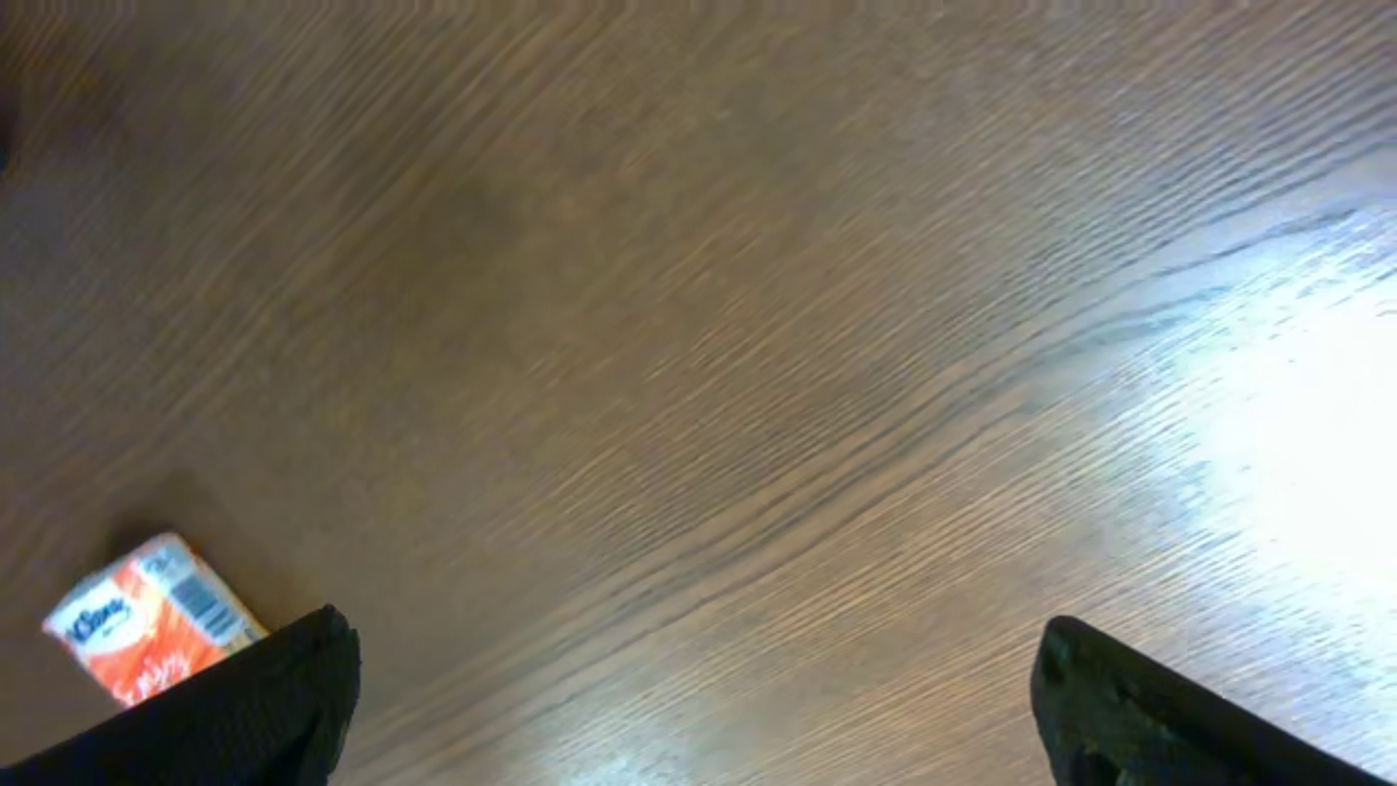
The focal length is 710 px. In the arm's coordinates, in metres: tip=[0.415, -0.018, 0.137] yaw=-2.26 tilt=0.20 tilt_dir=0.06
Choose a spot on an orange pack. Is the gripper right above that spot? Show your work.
Orange pack: at (153, 621)
Spot straight below the gripper: (753, 376)
Offset right in the picture ≈ -0.223 m
Offset up in the picture ≈ -0.101 m
Picture right, in the arm's axes = (cos(yaw), sin(yaw)) = (cos(-2.26), sin(-2.26)) = (-0.636, -0.772)
Picture up, in the arm's axes = (-sin(yaw), cos(yaw)) = (0.772, -0.636)
Move = offset right * picture right + offset up * picture up = -0.223 * (-0.636, -0.772) + (-0.101) * (0.772, -0.636) = (0.064, 0.236) m
New position = tip + move = (0.415, -0.018) + (0.064, 0.236) = (0.479, 0.218) m
Length of the move = sqrt(0.064^2 + 0.236^2) = 0.245 m
Lined up (within 0.02 m)? 0.245 >= 0.02, so no
